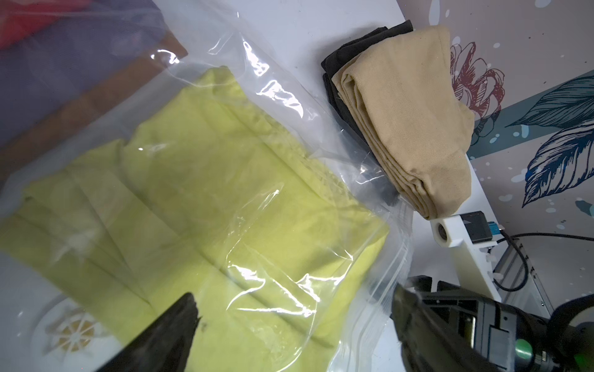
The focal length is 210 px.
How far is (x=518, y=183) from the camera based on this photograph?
19.81 inches

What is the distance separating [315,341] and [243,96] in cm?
23.4

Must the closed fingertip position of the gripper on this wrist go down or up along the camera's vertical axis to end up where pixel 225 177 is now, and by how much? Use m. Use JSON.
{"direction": "up", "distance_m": 0.054}

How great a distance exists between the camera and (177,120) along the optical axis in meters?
0.174

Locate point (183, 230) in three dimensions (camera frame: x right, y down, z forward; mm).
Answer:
(-90, 37, 168)

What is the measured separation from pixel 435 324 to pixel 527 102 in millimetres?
630

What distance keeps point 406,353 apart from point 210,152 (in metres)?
0.178

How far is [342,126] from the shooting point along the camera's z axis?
1.136 ft

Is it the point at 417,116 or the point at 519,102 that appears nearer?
the point at 417,116

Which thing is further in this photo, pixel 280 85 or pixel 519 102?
pixel 519 102

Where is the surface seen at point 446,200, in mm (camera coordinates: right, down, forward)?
(205, 24, 284)

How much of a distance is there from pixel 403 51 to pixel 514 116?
1.227 ft

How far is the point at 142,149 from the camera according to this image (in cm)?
16.3

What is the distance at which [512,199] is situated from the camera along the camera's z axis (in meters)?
0.523

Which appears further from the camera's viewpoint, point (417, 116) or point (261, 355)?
point (417, 116)

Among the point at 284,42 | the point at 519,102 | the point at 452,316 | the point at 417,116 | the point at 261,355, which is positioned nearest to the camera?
the point at 261,355

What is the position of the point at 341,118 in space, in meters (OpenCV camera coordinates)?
(0.078, -0.099, 0.352)

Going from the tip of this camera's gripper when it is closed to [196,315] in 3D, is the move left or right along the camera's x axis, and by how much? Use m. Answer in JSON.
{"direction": "left", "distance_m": 0.045}

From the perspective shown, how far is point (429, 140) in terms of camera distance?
0.980 ft

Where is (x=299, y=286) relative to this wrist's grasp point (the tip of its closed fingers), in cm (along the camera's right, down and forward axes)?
(0.3, 3.9, 9.6)

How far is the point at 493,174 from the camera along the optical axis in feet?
1.760

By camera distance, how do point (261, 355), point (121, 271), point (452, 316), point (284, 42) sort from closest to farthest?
point (121, 271), point (261, 355), point (452, 316), point (284, 42)

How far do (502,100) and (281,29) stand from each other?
20.72 inches

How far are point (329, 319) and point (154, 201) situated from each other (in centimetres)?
18.9

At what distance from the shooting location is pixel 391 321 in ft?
0.979

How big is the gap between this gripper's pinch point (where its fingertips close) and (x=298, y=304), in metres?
0.108

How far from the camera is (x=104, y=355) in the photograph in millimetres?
169
